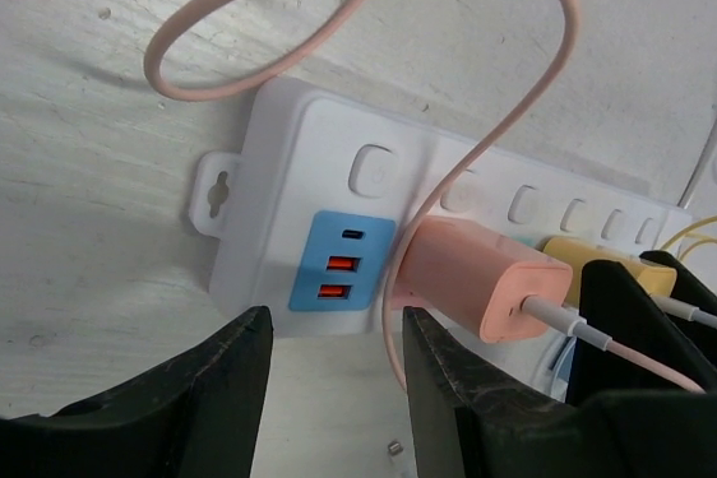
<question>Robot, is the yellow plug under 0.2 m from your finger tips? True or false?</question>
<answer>true</answer>
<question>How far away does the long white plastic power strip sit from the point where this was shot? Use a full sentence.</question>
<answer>In camera coordinates, the long white plastic power strip has a depth of 0.140 m.</answer>
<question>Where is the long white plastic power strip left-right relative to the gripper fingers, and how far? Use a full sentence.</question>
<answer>The lateral offset of the long white plastic power strip from the gripper fingertips is 0.004 m to the left.</answer>
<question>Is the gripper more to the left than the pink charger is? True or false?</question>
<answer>true</answer>
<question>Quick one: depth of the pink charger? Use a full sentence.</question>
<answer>The depth of the pink charger is 0.151 m.</answer>
